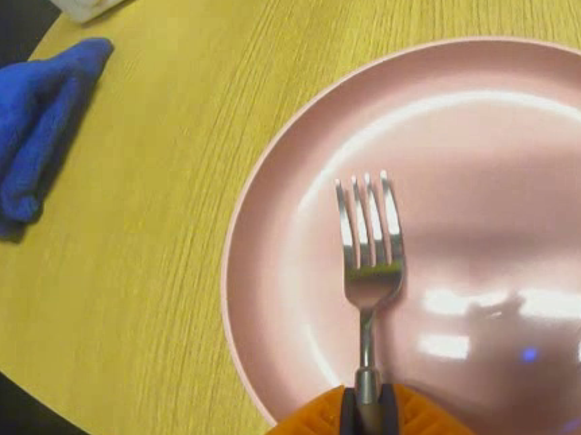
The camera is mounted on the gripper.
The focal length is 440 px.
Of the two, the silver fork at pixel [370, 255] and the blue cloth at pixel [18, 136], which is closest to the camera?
The silver fork.
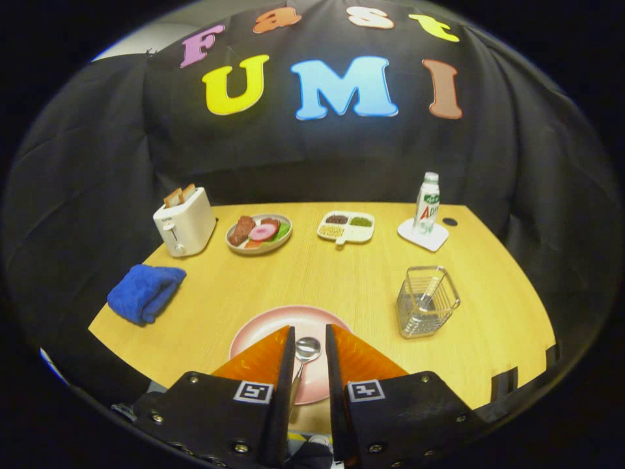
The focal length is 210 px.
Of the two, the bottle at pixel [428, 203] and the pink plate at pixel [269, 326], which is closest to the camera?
The pink plate.
